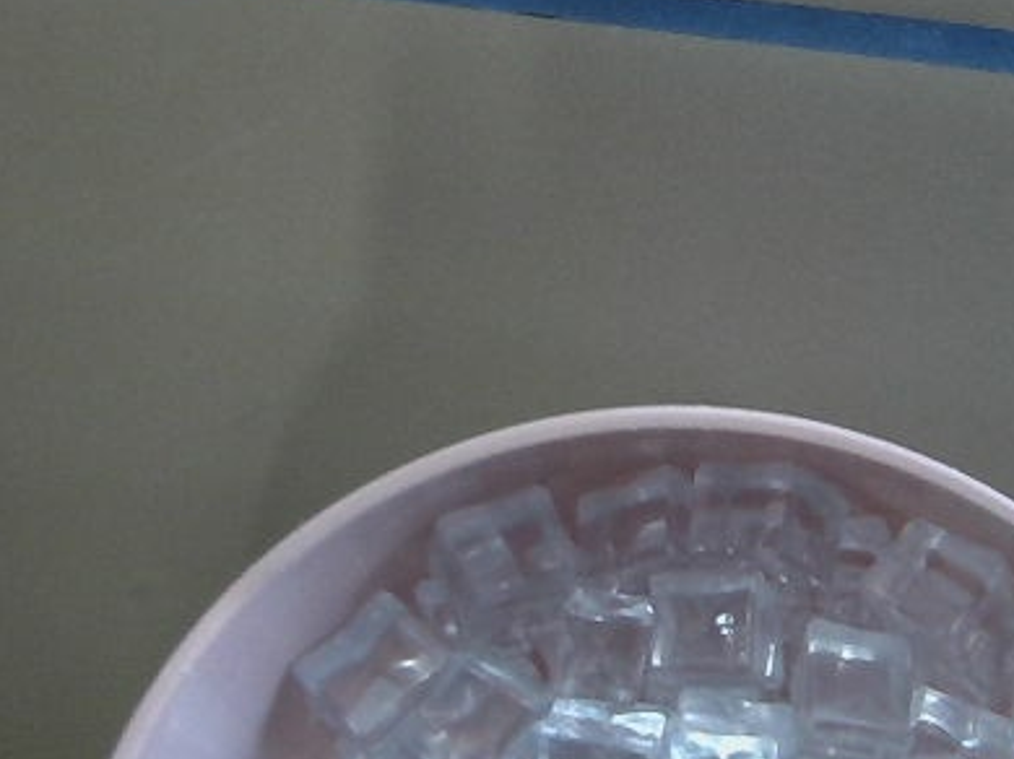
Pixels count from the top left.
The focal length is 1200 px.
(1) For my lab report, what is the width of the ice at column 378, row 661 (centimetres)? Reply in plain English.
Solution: My estimate is 2.7 cm.
